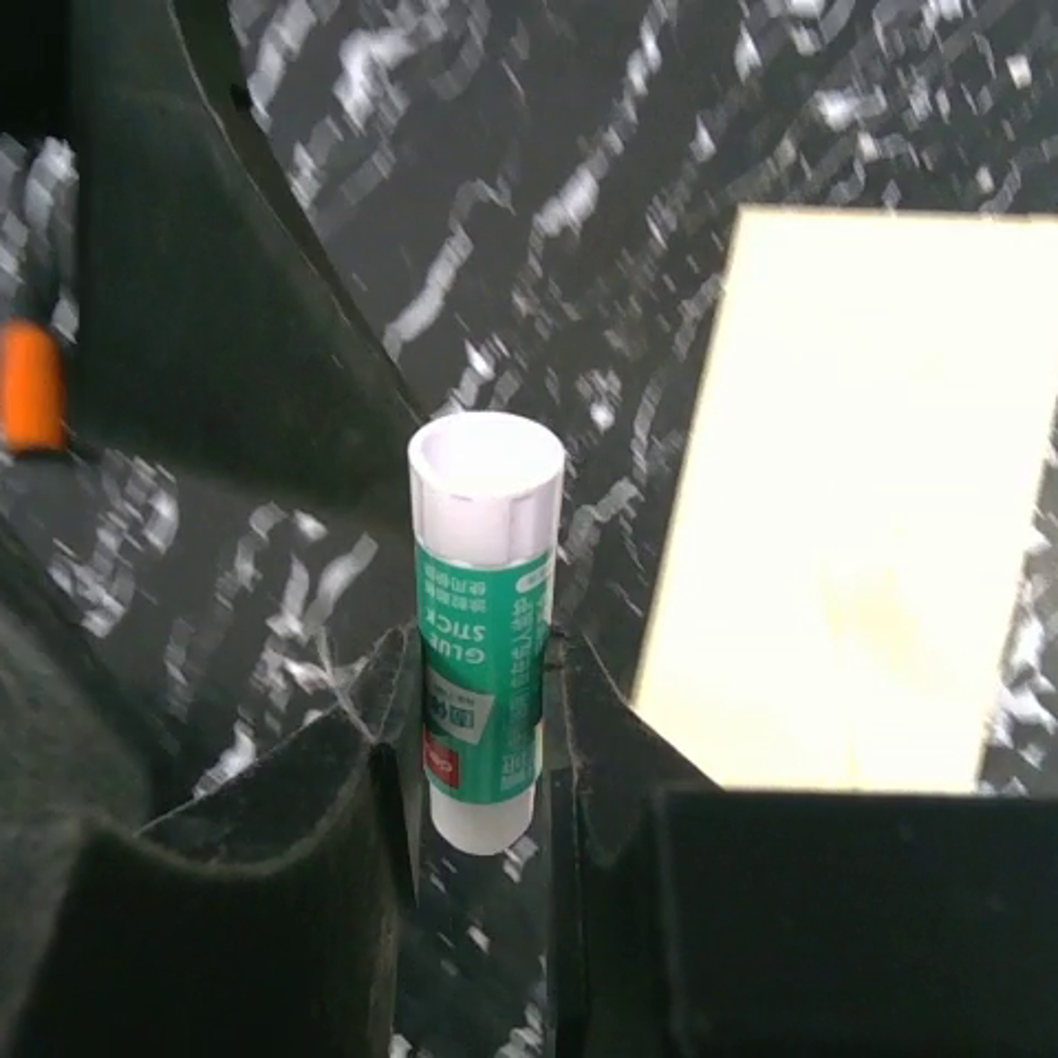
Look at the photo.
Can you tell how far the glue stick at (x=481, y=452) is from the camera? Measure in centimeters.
The camera is separated from the glue stick at (x=481, y=452) by 12.1 cm.
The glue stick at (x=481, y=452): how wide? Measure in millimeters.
From the image, the width of the glue stick at (x=481, y=452) is estimated at 17 mm.
